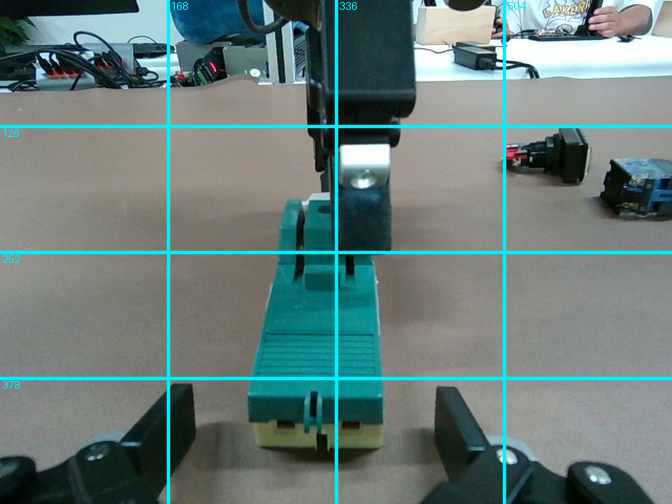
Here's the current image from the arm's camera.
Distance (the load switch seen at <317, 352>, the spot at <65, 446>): 9.6 centimeters
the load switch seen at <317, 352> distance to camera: 14.0 centimeters
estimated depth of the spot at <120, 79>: 69.3 centimeters
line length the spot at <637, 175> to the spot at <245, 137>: 35.3 centimeters
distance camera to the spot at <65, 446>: 14.3 centimeters
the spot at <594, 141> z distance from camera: 41.0 centimeters
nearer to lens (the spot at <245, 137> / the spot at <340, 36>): the spot at <340, 36>
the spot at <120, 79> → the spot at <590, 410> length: 80.3 centimeters
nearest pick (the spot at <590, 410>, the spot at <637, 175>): the spot at <590, 410>
